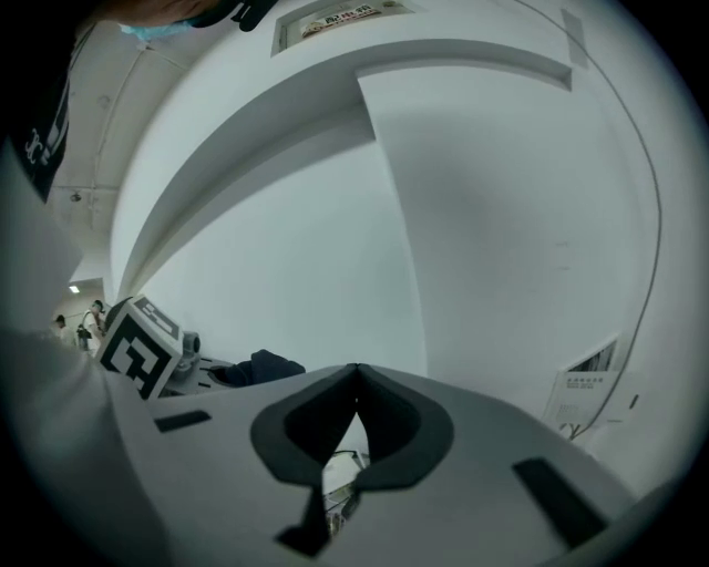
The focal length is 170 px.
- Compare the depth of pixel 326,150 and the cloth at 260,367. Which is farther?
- Comparing pixel 326,150 with the cloth at 260,367, the object at greater depth is pixel 326,150.
